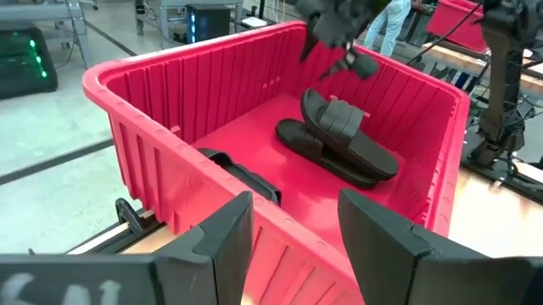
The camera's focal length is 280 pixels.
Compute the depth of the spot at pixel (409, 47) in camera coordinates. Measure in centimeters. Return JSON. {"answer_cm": 451.4}
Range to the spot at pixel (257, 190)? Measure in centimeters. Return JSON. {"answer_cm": 41.6}
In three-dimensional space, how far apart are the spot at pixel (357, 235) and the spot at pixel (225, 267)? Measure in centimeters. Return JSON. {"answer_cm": 4.4}
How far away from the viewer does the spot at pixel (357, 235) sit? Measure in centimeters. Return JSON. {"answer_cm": 8.7}
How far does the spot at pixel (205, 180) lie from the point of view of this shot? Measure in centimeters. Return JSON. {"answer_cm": 26.0}
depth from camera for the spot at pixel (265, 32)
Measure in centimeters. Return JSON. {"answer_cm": 59.1}
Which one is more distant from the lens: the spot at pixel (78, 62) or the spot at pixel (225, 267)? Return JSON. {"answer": "spot at pixel (78, 62)"}
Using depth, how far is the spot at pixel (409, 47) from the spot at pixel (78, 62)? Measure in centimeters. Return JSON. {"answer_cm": 464.1}
